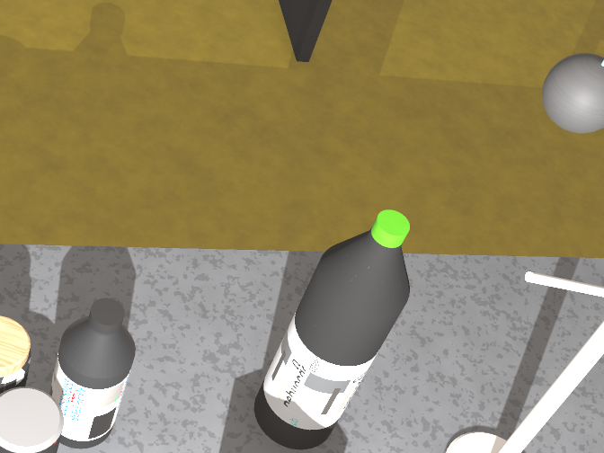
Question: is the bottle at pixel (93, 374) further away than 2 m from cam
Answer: no

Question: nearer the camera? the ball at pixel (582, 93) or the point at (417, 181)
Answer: the ball at pixel (582, 93)

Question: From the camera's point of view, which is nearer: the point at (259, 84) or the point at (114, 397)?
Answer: the point at (114, 397)

